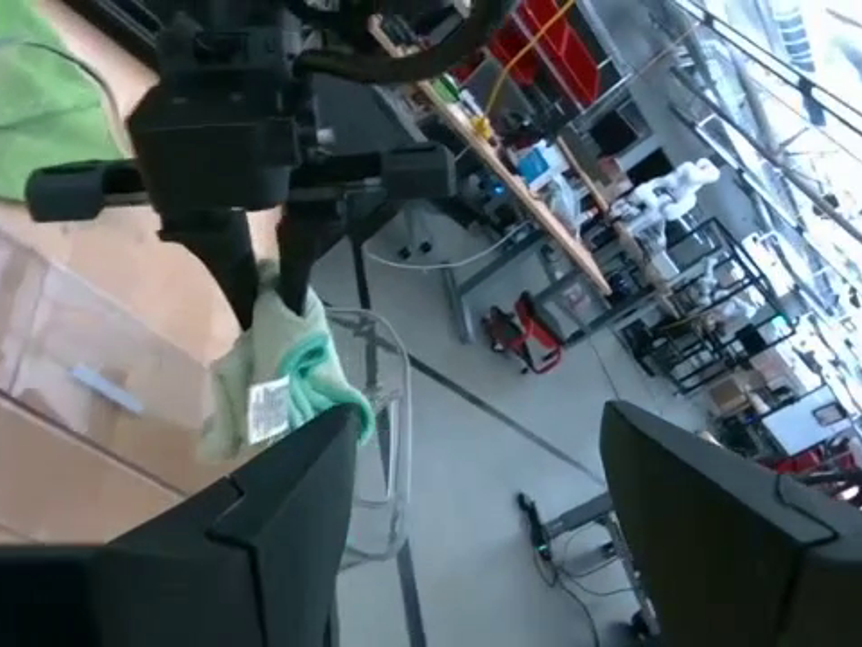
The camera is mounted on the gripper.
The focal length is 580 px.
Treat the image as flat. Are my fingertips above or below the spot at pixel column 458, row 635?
above

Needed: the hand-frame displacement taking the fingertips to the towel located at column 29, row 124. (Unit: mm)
255 millimetres left / 48 millimetres up / 281 millimetres forward

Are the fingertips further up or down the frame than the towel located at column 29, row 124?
down

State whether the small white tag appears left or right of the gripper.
left

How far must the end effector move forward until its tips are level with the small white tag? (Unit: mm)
144 millimetres

